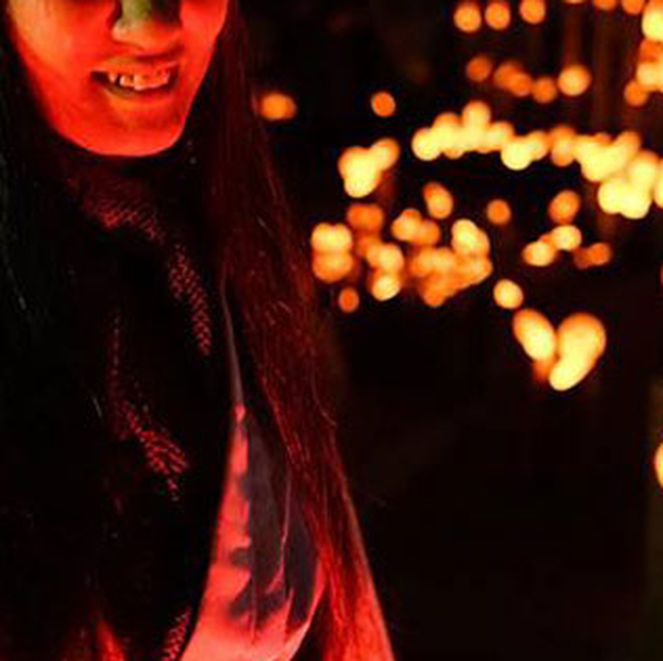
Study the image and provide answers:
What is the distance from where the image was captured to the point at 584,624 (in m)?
4.03

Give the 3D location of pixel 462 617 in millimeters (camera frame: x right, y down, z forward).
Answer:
(370, 811, 4046)

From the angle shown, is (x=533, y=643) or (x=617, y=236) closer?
(x=533, y=643)

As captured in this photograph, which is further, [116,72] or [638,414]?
[638,414]

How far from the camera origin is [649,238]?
6284 mm

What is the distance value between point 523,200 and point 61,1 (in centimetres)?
547

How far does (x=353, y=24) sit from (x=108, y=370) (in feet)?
19.1

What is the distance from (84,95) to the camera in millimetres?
1203

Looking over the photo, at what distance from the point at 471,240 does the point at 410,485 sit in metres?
1.11

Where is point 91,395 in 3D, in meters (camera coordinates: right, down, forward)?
(-0.21, 0.06, 1.23)

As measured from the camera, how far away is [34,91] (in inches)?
47.5

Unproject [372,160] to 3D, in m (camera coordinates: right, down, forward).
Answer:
(0.17, -0.71, 5.95)

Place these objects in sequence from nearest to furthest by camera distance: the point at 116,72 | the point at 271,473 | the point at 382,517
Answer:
the point at 116,72 < the point at 271,473 < the point at 382,517

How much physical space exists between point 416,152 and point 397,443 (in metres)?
1.65

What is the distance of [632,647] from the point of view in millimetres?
3856

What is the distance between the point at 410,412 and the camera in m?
5.69

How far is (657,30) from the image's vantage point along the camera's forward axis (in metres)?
6.79

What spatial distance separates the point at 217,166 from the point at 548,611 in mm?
2898

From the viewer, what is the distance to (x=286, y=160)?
20.2 ft

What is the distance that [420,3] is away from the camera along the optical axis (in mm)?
11672

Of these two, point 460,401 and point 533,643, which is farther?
point 460,401

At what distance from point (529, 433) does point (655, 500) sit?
1199mm

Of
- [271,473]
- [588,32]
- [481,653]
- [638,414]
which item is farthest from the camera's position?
[588,32]
